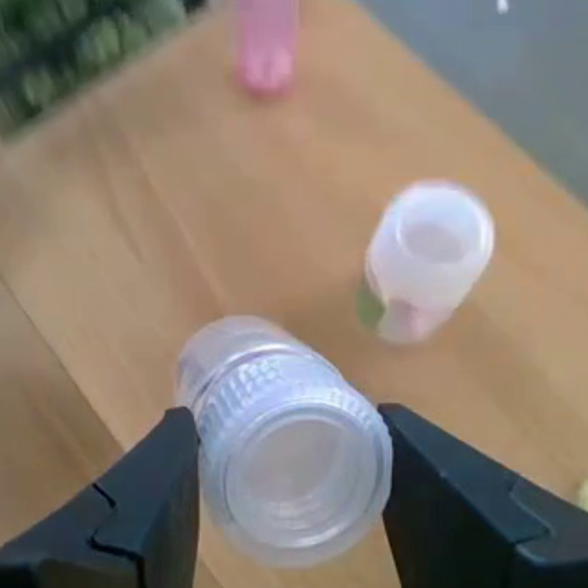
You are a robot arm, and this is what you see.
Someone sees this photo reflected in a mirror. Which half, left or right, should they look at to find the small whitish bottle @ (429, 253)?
left

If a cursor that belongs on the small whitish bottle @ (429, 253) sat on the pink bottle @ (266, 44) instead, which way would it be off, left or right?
left

